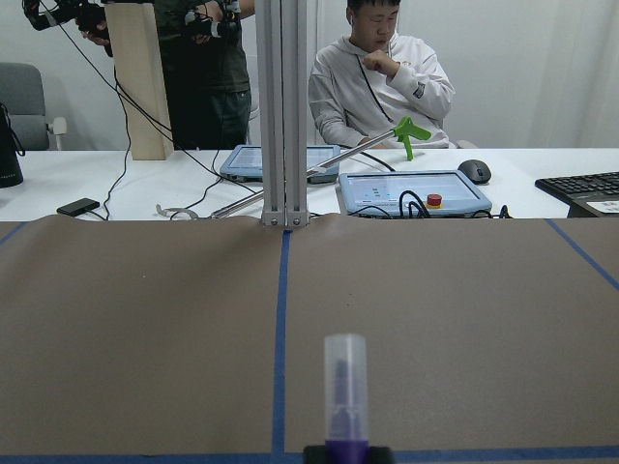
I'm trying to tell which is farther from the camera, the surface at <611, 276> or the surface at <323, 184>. the surface at <323, 184>
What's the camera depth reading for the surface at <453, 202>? 36.5 inches
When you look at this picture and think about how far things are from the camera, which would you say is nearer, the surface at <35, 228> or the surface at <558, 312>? the surface at <558, 312>
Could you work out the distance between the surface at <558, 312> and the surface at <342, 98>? 51.3 inches
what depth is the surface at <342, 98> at 64.7 inches
